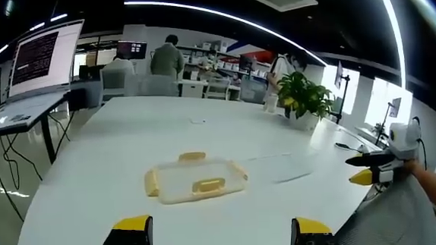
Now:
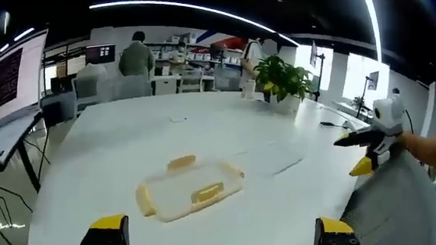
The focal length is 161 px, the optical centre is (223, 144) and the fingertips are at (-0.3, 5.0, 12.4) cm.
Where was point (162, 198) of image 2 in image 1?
[167, 183]
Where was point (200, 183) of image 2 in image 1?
[205, 178]
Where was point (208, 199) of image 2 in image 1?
[209, 191]
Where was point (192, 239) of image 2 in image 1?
[186, 222]
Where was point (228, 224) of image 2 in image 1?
[222, 216]
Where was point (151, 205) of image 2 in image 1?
[156, 187]
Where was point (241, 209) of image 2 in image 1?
[238, 206]
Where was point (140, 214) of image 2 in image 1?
[145, 194]
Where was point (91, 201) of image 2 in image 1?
[102, 177]
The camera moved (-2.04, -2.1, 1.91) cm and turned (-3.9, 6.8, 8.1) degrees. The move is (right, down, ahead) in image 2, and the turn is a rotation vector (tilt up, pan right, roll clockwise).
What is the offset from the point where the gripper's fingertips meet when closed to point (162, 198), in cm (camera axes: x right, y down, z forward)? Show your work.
Same point in image 1: (167, 183)
Lens distortion: too large to triangulate
Depth by eye: about 25.0 cm
Right of the camera: about -10.3 cm
Down from the camera: about 9.1 cm
From the fingertips = (right, down, depth) - fingertips = (-10.3, 9.1, 25.0) - (-0.3, 5.0, 12.4) = (-10.0, 4.1, 12.6) cm
Between the fingers? no
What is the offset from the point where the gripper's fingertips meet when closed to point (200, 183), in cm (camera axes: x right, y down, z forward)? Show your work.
Same point in image 1: (205, 178)
Lens distortion: too large to triangulate
Depth by eye: about 29.6 cm
Right of the camera: about -4.2 cm
Down from the camera: about 7.4 cm
From the fingertips = (right, down, depth) - fingertips = (-4.2, 7.4, 29.6) - (-0.3, 5.0, 12.4) = (-3.9, 2.4, 17.2) cm
Between the fingers? no
